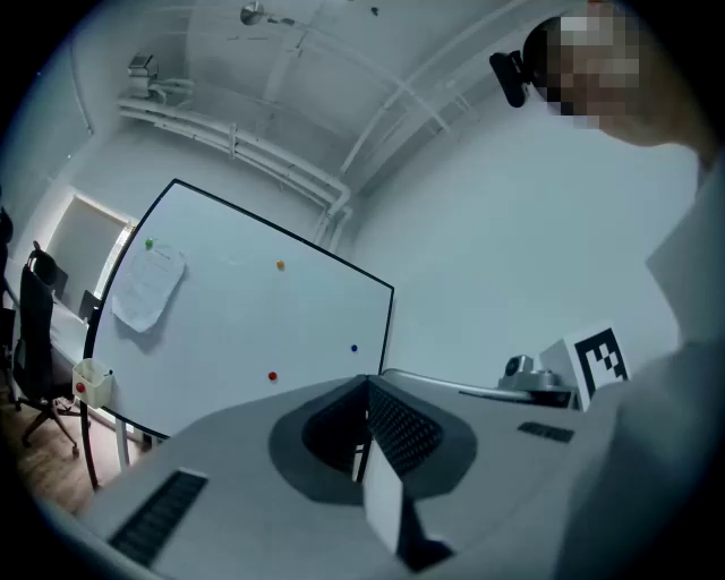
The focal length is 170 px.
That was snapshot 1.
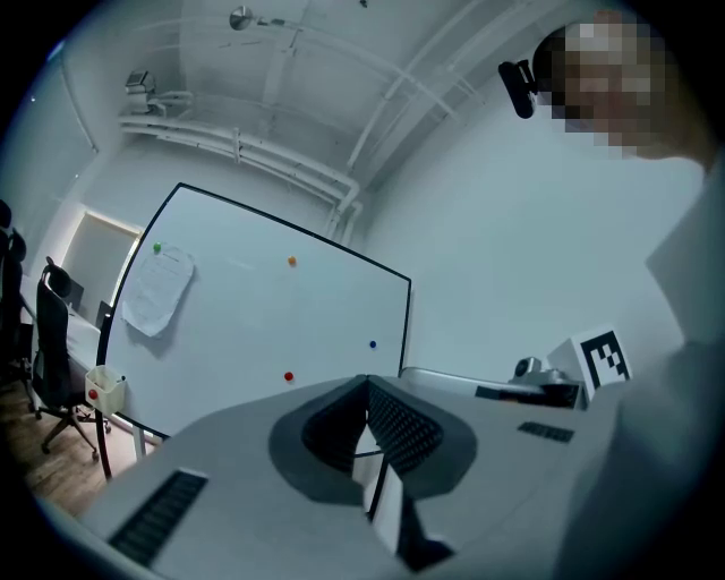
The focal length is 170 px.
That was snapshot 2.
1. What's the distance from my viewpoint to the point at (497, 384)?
3.2 inches.
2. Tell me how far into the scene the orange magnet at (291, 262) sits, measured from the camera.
24.1 inches.
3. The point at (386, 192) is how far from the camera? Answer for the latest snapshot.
70.6 inches.
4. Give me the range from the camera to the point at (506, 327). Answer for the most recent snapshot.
18.0 inches.
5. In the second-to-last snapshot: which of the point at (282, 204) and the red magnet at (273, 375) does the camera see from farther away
The point at (282, 204).
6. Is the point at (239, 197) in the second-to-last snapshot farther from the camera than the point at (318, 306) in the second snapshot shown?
Yes.
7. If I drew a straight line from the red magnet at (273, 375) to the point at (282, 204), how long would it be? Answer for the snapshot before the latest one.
67.3 inches.
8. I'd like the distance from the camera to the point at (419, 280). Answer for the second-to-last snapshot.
35.4 inches.
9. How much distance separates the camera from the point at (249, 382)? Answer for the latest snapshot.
17.9 inches.
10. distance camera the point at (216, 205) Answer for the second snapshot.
19.3 inches.
